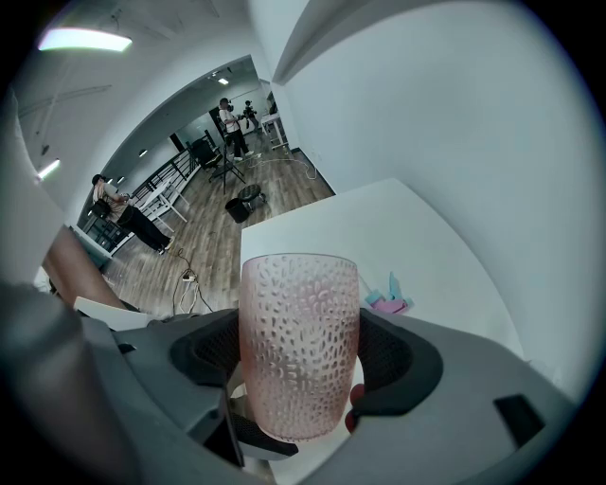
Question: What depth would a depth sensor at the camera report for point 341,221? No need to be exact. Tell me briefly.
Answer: From the viewpoint of this photo, point 341,221 is 16 in away.

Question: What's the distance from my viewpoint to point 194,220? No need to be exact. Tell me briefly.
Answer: The camera is separated from point 194,220 by 89 in.

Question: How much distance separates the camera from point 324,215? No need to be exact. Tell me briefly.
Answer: The z-distance from the camera to point 324,215 is 17 in.

